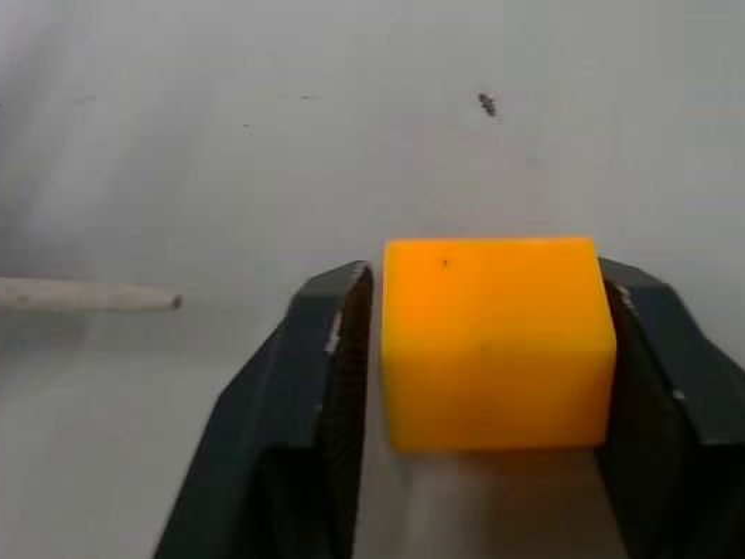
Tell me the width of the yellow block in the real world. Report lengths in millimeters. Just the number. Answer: 31
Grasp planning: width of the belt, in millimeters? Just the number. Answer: Not in the image.
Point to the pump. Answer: Not in the image.
